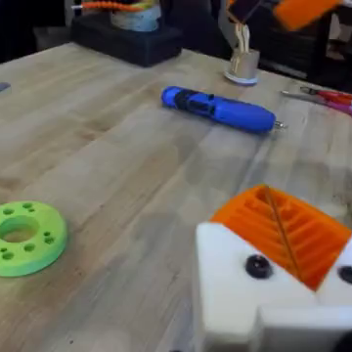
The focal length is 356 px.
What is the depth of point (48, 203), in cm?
40.9
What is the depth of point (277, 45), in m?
1.528
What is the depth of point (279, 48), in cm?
153.4
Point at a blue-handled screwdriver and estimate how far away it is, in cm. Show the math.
Position in the image: (219, 107)
Endpoints: (161, 92), (275, 125)
Size in pixels = √((275 - 161)² + (125 - 92)²) = 119 px
Real size ≈ 20.9 cm
Distance from the camera = focal length × real size / size in pixels = 356 × 20.9 / 119 = 62.5 cm
